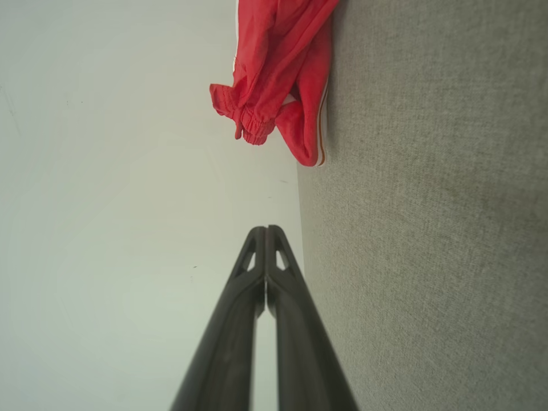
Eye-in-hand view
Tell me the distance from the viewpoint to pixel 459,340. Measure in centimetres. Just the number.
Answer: 12.4
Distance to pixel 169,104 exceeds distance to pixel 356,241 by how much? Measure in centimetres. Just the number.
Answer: 28.9
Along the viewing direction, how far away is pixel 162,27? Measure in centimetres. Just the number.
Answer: 44.0
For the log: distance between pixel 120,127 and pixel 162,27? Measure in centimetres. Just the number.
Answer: 18.1
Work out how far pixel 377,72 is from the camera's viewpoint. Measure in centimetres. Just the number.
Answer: 14.9
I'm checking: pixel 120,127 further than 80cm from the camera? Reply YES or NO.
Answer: NO
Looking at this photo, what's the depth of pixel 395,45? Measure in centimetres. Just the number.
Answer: 13.0
